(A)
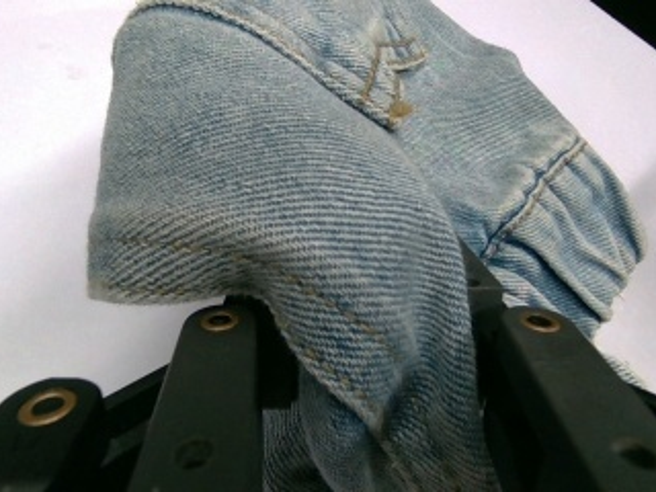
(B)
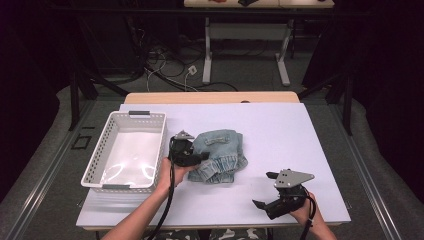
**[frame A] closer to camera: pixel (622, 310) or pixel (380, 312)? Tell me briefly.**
Pixel (380, 312).

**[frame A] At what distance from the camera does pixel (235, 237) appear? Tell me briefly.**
Estimated at 2.7 inches.

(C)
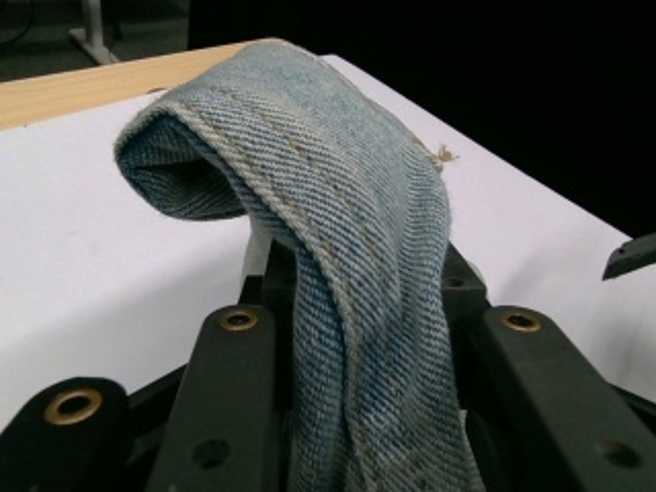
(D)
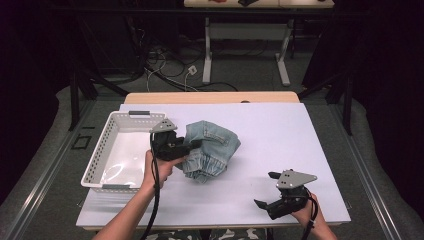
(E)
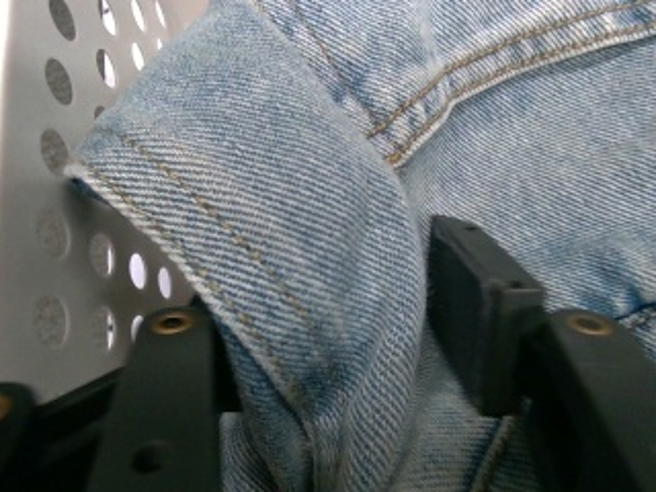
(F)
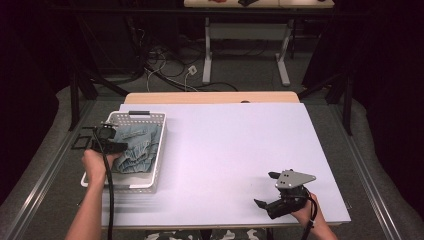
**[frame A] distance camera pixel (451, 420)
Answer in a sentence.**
The camera is 3.0 inches from pixel (451, 420).

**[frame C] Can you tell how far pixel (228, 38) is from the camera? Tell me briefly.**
55.2 inches, roughly.

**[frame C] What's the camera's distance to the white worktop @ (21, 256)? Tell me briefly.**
Roughly 10.5 inches.

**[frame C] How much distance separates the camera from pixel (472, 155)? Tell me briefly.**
Looks like 20.1 inches.

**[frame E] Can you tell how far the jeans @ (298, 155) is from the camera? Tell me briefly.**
Looks like 2.6 inches.

